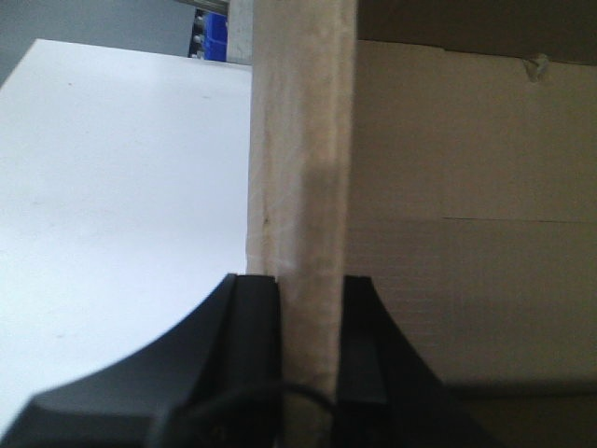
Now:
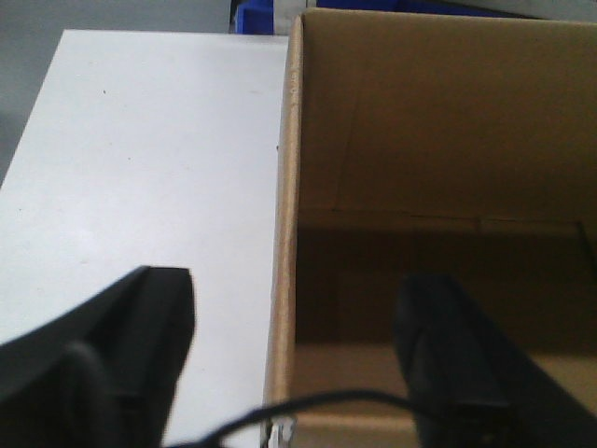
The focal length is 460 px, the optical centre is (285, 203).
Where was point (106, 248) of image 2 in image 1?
[41, 254]
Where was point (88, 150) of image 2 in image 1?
[34, 173]
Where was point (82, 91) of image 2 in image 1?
[36, 127]
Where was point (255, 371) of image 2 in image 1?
hidden
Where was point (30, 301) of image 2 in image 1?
out of view
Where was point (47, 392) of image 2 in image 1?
on the gripper
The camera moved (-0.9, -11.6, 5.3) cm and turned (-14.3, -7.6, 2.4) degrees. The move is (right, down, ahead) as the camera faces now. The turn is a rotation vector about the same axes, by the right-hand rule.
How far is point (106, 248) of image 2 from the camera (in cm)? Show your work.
Match in image 1: (41, 254)
Lens distortion: small
Without the rotation = (41, 254) rotated by (14.3, 7.6, -2.4) degrees = (114, 147)
Parallax in y = 147 − 248 = -101 px
Pixels from centre = 147 − 203 = -56 px
Depth = (focal length × move down − pixels from centre × move ahead) ÷ parallax = (460 × (-11.6) − (-56) × 5.3) ÷ (-101) = (-5336 − (-296.8)) ÷ (-101) = -5039.2 ÷ (-101) = 49.9 cm
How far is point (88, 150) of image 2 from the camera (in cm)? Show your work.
Match in image 1: (34, 173)
Lens distortion: small
Without the rotation = (34, 173) rotated by (14.3, 7.6, -2.4) degrees = (96, 68)
Parallax in y = 68 − 150 = -82 px
Pixels from centre = 68 − 203 = -135 px
Depth = (focal length × move down − pixels from centre × move ahead) ÷ parallax = (460 × (-11.6) − (-135) × 5.3) ÷ (-82) = (-5336 − (-715.5)) ÷ (-82) = -4620.5 ÷ (-82) = 56.3 cm
